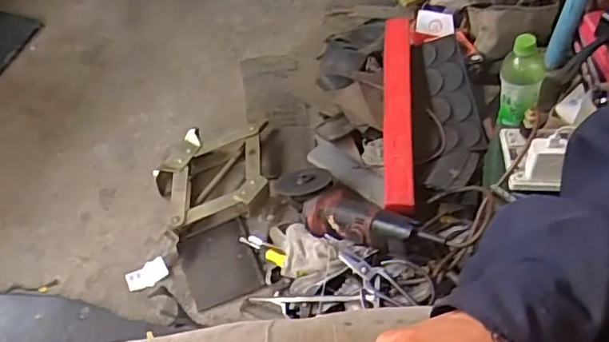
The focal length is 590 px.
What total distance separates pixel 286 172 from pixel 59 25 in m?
0.631

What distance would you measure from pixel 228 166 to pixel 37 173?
0.351 metres

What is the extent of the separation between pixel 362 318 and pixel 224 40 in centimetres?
82.1

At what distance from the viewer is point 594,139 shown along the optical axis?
421 mm

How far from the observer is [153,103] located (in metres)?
1.084

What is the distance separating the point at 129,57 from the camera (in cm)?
115.7

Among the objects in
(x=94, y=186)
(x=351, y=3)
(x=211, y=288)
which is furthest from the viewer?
(x=351, y=3)

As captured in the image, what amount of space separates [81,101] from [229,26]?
31.6 cm

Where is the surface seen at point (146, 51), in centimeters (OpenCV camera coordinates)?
(-31.4, -23.7, 116.7)

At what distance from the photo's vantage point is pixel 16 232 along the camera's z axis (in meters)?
0.945

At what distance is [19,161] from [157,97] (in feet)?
0.875

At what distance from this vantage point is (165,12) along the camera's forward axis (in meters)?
1.215

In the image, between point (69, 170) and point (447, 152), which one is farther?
point (69, 170)

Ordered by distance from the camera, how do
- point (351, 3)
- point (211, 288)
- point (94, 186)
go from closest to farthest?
point (211, 288) → point (94, 186) → point (351, 3)

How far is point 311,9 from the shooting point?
1147 mm

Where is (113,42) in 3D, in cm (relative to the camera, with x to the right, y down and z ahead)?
(-38.9, -26.1, 119.4)

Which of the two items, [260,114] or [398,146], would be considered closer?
[398,146]

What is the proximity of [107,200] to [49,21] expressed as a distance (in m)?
0.462

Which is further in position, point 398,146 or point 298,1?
point 298,1

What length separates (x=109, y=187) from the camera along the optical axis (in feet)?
3.284

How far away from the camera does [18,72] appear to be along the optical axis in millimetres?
1117

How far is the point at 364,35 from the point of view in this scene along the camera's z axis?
109.7cm

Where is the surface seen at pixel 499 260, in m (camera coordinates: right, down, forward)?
(0.132, 0.061, 0.398)
